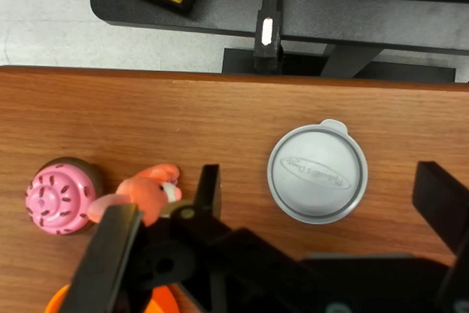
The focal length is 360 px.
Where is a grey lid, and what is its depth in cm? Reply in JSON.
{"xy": [316, 162], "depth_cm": 25.1}
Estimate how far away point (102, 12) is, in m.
0.318
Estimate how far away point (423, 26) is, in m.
0.291
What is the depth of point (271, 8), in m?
0.259
